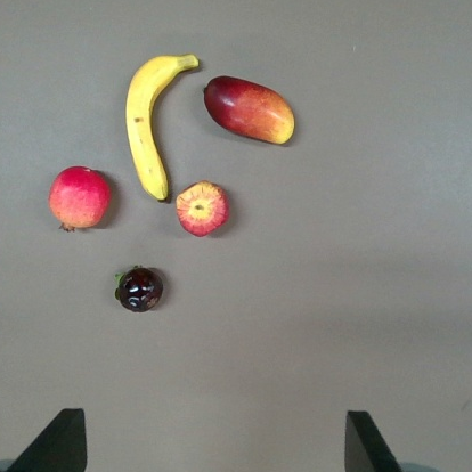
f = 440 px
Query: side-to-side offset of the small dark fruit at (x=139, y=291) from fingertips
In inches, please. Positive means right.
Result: -5.0
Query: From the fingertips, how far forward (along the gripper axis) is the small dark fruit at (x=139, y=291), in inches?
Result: 16.6
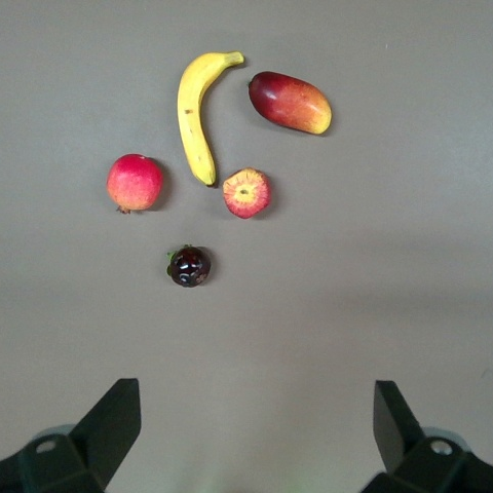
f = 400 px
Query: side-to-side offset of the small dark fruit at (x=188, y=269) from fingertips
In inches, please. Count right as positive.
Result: -4.9
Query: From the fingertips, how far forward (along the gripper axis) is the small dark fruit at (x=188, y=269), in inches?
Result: 16.3
